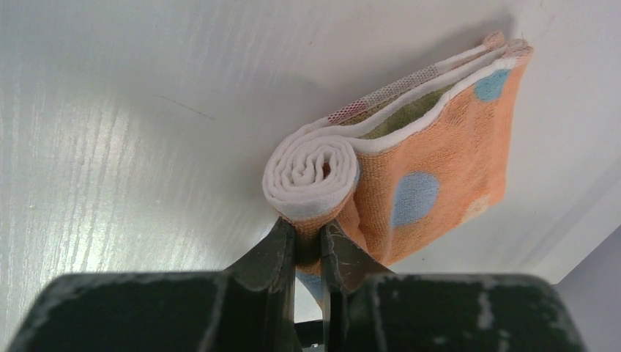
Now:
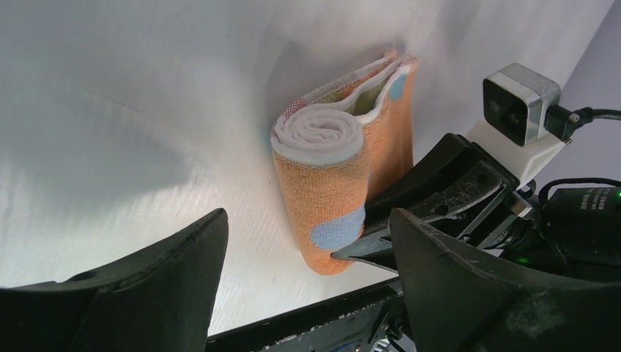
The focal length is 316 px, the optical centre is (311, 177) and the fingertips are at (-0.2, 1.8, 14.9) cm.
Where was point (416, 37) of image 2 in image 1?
[530, 13]
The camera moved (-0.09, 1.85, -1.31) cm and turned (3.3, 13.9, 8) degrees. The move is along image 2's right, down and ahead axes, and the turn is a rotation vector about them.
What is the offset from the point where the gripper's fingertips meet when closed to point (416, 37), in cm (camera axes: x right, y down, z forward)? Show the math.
Match in image 1: (530, 13)
Lens distortion: small
Without the rotation = (530, 13) rotated by (-3.3, -13.9, -8) degrees = (408, 32)
Shift in x = 408 - 416 = -8 px, too small to triangulate
Depth: about 23.0 cm
Right of the camera = (x - centre x) * depth / focal length = (416 - 311) * 23.0 / 316 = 7.6 cm
Down from the camera = (y - centre y) * depth / focal length = (37 - 177) * 23.0 / 316 = -10.2 cm
From the fingertips = (right, down, depth) - fingertips = (7.6, -10.2, 23.0) - (-0.2, 1.8, 14.9) = (7.8, -12.0, 8.1) cm
Between the fingers? no
